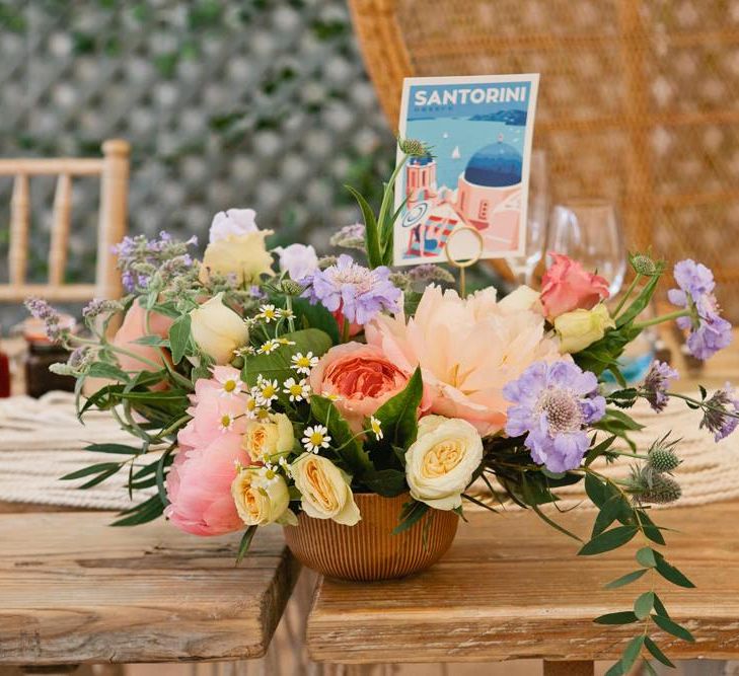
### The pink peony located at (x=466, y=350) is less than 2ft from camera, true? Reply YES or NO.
NO

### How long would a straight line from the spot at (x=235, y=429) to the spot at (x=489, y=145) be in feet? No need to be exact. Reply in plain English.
It comes to 1ft.

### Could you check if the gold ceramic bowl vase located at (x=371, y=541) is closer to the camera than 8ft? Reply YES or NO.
YES

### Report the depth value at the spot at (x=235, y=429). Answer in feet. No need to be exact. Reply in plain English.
About 4ft from the camera.

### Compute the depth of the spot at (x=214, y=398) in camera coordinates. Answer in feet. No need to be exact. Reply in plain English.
4ft, roughly.

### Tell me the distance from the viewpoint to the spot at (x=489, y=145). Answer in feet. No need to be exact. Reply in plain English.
Approximately 5ft.

